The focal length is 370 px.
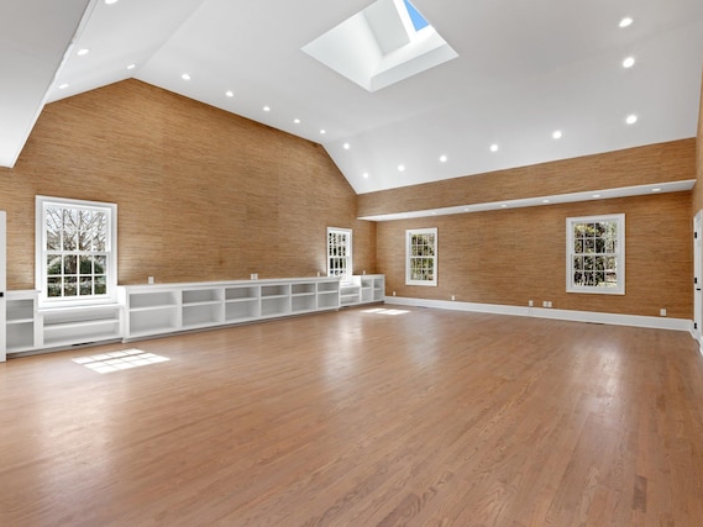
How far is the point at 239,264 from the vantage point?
7701mm

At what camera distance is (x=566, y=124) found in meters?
6.54

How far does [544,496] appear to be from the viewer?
1.96 meters

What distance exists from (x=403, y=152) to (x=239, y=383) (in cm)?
663

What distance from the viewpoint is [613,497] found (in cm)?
195

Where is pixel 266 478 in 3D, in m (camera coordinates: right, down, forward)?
(-0.50, 1.24, 2.12)

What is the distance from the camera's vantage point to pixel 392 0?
5604mm

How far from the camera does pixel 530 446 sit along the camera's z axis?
252cm

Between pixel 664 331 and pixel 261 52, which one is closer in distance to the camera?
pixel 261 52

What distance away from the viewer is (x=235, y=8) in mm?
4214

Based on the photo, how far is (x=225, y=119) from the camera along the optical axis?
7481mm

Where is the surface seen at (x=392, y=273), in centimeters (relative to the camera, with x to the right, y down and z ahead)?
(122, 30, 1105)

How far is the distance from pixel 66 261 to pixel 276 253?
3889 mm

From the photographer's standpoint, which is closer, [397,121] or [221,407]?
[221,407]

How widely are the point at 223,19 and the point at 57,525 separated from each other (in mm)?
4991

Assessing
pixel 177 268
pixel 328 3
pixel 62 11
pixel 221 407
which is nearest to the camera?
pixel 62 11

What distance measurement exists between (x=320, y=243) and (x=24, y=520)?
7.99 meters

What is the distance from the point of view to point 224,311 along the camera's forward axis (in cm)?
705

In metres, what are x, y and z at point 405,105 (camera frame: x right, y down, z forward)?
(1.02, -3.00, 6.98)

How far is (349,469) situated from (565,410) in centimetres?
205

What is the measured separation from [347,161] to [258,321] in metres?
4.76

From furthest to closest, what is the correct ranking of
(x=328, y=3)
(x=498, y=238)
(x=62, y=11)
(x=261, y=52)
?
(x=498, y=238) → (x=261, y=52) → (x=328, y=3) → (x=62, y=11)

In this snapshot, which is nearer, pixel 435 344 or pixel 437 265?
pixel 435 344
